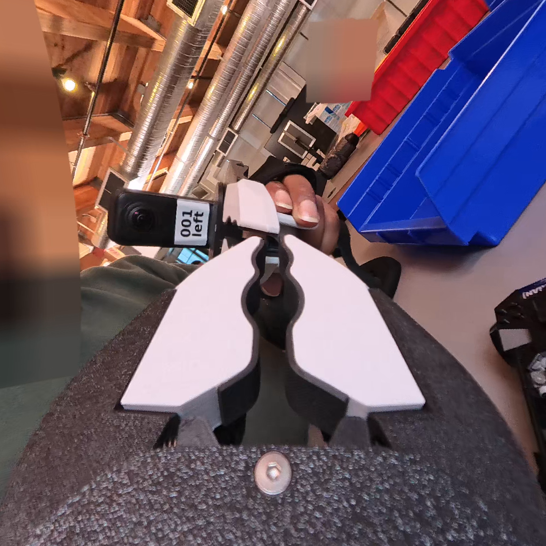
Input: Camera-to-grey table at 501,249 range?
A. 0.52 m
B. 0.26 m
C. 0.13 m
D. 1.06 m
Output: B. 0.26 m
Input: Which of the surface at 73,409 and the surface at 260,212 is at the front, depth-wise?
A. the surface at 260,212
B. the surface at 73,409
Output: B. the surface at 73,409
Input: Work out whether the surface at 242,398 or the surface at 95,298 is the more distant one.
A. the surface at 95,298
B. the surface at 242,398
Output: A. the surface at 95,298
